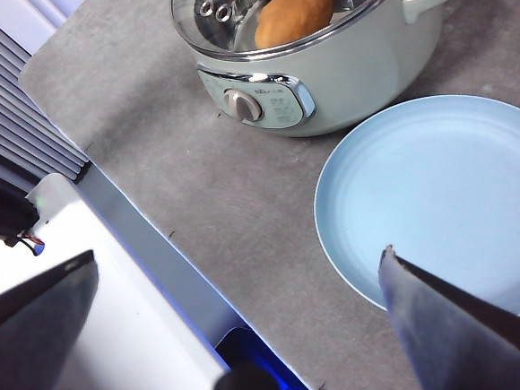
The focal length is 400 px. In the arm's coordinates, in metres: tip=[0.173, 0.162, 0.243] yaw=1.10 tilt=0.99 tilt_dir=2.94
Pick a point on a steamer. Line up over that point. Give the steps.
Steamer: at (350, 68)
Where the gripper would land: (346, 367)
Error right in the picture ≈ 0.046 m
Error up in the picture ≈ 0.210 m
Picture right, in the arm's axes = (cos(yaw), sin(yaw)) = (cos(1.10), sin(1.10)) = (0.454, 0.891)
Picture up, in the arm's axes = (-sin(yaw), cos(yaw)) = (-0.891, 0.454)
Move = error right × picture right + error up × picture up = 0.046 × (0.454, 0.891) + 0.210 × (-0.891, 0.454) = (-0.166, 0.136) m
Target = tip + move = (0.173, 0.162) + (-0.166, 0.136) = (0.007, 0.298) m
Distance to move = √((-0.166)² + 0.136²) = 0.215 m
Lined up before the move (within 0.02 m)? 0.215 ≥ 0.02, so no
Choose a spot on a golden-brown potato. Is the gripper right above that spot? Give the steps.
Golden-brown potato: at (295, 12)
Where the gripper would land: (346, 367)
Error right in the picture ≈ 0.009 m (as if seen from straight overhead; perspective puts the point's pixel left of the landing spot)
Error up in the picture ≈ 0.287 m
Picture right, in the arm's axes = (cos(yaw), sin(yaw)) = (cos(1.10), sin(1.10)) = (0.454, 0.891)
Picture up, in the arm's axes = (-sin(yaw), cos(yaw)) = (-0.891, 0.454)
Move = error right × picture right + error up × picture up = 0.009 × (0.454, 0.891) + 0.287 × (-0.891, 0.454) = (-0.252, 0.138) m
Target = tip + move = (0.173, 0.162) + (-0.252, 0.138) = (-0.079, 0.300) m
Distance to move = √((-0.252)² + 0.138²) = 0.287 m
Lined up (within 0.02 m)? 0.287 ≥ 0.02, so no
